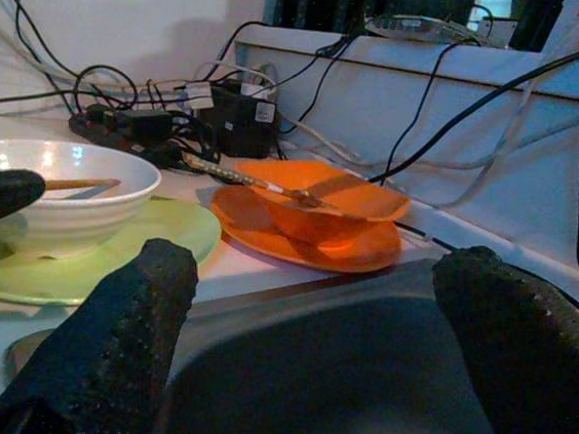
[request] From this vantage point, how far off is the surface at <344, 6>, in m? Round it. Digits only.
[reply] 0.72
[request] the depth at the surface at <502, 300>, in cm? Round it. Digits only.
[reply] 8
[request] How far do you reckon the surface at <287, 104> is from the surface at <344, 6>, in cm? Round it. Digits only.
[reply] 19
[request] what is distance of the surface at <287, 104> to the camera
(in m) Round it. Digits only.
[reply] 0.77
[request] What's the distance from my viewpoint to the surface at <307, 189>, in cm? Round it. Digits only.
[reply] 52
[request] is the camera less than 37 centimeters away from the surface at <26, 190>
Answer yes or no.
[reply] Yes
